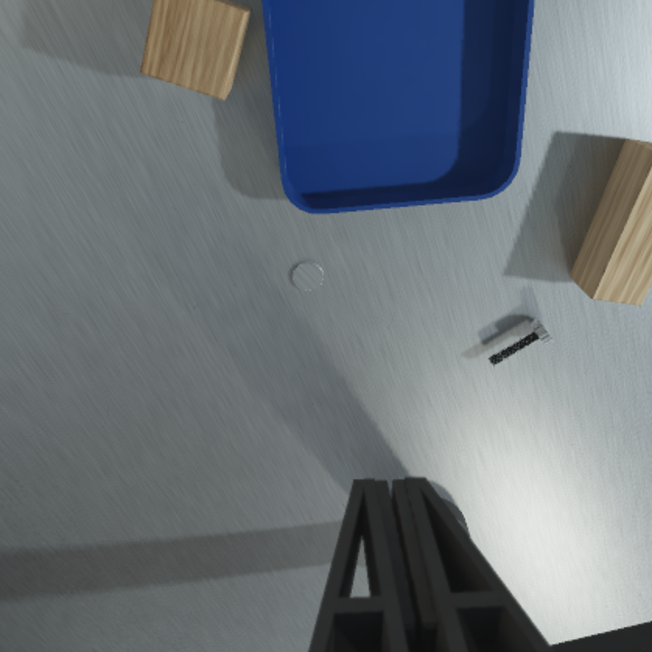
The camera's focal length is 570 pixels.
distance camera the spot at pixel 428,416 0.455 meters
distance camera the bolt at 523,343 0.409 meters
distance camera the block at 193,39 0.267 meters
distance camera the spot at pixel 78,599 0.550 meters
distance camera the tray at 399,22 0.304 meters
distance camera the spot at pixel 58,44 0.302 meters
